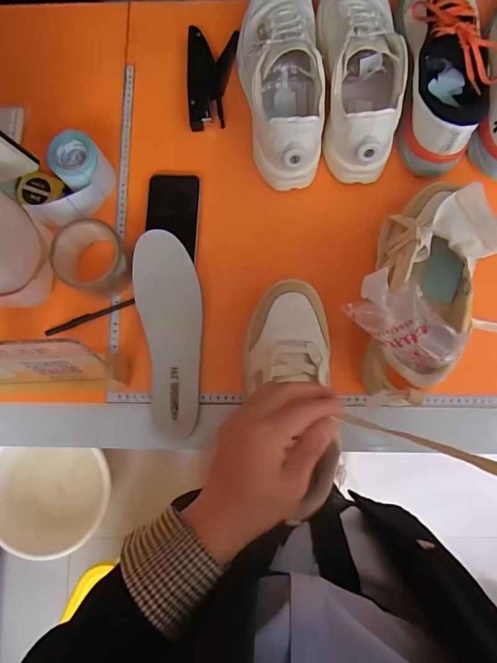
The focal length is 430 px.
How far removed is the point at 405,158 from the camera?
0.579 m

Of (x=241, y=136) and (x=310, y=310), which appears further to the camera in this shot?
(x=241, y=136)

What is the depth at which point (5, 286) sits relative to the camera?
483 mm

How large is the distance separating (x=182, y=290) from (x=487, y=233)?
0.374 m

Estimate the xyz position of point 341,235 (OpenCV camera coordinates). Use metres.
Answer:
(0.127, -0.131, 0.583)

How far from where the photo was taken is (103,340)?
1.879ft

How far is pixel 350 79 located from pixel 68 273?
1.403ft

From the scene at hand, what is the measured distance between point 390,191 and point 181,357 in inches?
14.16

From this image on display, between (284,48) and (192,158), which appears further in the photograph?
(192,158)

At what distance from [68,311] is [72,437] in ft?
2.367

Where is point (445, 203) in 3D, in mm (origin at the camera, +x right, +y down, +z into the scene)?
(226, -146, 489)

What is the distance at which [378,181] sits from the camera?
0.584 m

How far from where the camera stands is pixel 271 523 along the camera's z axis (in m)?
0.305

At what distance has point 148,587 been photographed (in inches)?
11.06

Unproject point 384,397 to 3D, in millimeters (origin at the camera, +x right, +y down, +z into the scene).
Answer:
(147, 71, 462)

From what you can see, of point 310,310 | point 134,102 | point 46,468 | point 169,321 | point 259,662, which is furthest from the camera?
point 46,468

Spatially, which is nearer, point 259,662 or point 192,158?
point 259,662

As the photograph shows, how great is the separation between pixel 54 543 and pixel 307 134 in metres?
1.261

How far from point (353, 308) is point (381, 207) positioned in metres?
0.205

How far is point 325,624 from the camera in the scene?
11.24 inches

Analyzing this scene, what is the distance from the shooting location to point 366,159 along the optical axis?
518mm

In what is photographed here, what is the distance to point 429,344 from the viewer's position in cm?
44.5

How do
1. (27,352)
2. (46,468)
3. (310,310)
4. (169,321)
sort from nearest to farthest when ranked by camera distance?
(27,352) → (310,310) → (169,321) → (46,468)
